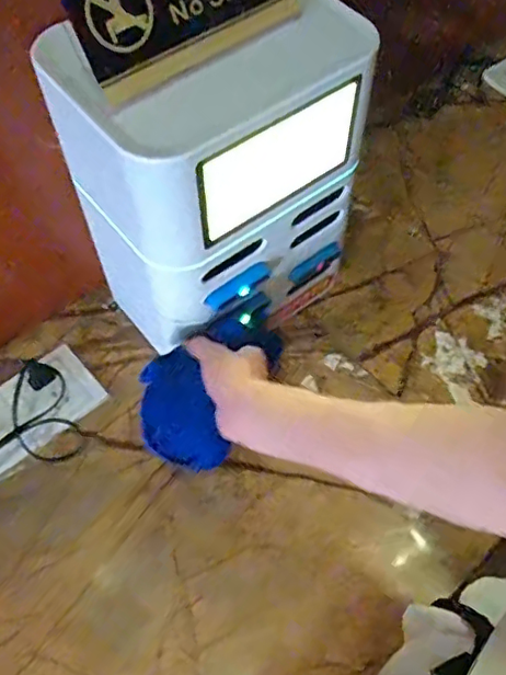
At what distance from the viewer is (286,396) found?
49.0cm

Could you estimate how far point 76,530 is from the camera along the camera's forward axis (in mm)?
620

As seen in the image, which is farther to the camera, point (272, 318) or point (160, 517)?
point (272, 318)

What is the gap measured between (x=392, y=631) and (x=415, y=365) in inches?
10.78

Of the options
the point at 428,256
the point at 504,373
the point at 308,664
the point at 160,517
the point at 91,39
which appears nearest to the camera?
the point at 91,39

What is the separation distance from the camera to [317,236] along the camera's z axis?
64.6 cm

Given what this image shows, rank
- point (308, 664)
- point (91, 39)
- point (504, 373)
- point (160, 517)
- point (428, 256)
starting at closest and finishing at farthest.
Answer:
point (91, 39), point (308, 664), point (160, 517), point (504, 373), point (428, 256)

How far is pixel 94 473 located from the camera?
0.645 metres

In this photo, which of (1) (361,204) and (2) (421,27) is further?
(1) (361,204)

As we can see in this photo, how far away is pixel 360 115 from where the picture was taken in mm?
532

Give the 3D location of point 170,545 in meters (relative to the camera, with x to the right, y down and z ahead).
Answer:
(-0.079, 0.199, 0.619)

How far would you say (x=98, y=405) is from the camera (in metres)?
0.675

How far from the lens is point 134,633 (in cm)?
57.9

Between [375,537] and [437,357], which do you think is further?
[437,357]

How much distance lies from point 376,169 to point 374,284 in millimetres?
171

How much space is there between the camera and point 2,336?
718 millimetres

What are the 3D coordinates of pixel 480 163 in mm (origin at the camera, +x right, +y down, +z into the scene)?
(306, -234, 823)

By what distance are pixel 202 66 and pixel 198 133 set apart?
0.162 ft

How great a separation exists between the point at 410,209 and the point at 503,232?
120mm

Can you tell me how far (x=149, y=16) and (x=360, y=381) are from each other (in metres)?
0.427

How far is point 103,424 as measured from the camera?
2.187 feet

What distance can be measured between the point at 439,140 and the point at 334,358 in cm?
35.8

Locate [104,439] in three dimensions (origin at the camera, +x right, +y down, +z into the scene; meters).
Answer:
(-0.152, 0.105, 0.661)
